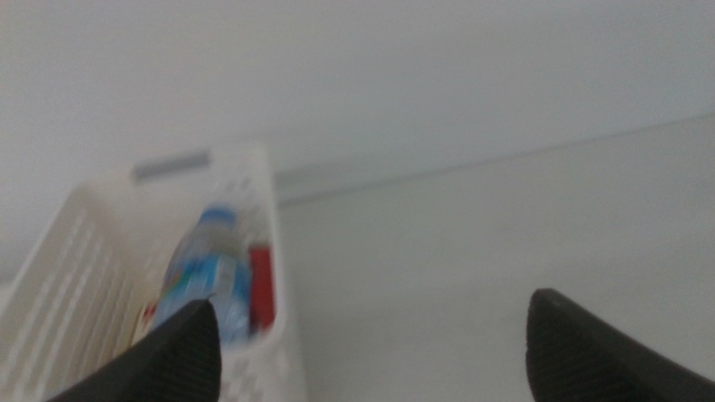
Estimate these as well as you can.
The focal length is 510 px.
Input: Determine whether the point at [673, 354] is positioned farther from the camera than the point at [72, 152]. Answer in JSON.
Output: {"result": false}
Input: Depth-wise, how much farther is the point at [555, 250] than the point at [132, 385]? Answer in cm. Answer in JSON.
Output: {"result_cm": 43.3}
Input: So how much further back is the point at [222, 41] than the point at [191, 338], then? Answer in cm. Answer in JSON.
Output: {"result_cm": 42.7}
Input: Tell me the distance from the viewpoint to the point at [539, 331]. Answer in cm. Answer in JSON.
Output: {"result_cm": 11.2}
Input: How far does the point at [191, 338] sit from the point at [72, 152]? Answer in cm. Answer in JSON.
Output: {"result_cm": 54.4}
